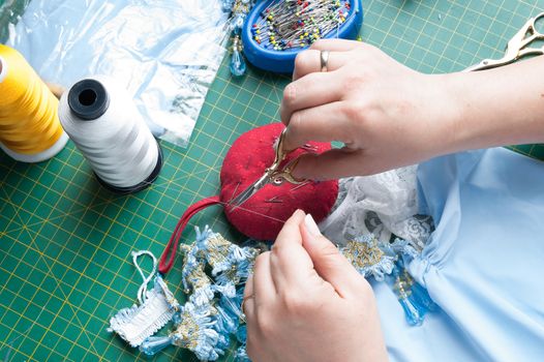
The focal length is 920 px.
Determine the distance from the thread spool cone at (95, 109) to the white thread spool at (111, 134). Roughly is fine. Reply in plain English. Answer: Roughly 0.03 meters in a straight line.
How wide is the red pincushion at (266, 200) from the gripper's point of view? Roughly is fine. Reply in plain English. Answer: My estimate is 0.08 meters.
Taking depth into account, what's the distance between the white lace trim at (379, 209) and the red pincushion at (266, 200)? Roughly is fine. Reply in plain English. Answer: It comes to 0.09 meters.
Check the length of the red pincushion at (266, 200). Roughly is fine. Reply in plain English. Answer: My estimate is 0.17 meters.
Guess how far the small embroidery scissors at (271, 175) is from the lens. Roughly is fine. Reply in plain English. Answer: I'd estimate 0.71 meters.
